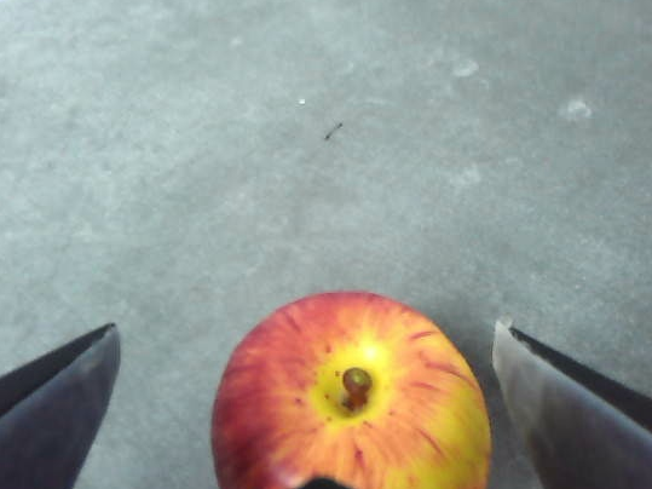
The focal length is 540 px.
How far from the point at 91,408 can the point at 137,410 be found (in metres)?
0.097

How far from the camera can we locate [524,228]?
0.228 m

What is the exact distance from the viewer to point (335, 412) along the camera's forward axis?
12.5cm

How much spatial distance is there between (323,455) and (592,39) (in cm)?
27.9

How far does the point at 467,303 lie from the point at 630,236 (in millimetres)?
71

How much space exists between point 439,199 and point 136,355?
14.4cm

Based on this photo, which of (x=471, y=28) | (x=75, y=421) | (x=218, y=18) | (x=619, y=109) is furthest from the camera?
(x=218, y=18)

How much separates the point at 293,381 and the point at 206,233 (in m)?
0.135

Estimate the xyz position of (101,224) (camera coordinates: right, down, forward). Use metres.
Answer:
(-0.109, -0.010, 0.263)

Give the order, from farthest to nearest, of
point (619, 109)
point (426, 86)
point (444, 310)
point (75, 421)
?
point (426, 86) > point (619, 109) > point (444, 310) > point (75, 421)

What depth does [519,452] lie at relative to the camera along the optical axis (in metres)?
0.175

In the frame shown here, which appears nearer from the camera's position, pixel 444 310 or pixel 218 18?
pixel 444 310

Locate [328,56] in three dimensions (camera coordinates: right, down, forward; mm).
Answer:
(1, -113, 326)

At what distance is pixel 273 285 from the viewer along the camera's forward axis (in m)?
0.228

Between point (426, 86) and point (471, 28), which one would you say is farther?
point (471, 28)

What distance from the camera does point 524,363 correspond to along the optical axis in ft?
0.393

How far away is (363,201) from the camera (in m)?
0.249

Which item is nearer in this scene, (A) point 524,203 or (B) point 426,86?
(A) point 524,203

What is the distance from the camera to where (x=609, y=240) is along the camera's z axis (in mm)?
219

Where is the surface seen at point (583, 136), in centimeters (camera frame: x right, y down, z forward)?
(11.9, -5.0, 25.6)

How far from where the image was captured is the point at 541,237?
0.224 m

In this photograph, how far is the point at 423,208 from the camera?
242 mm
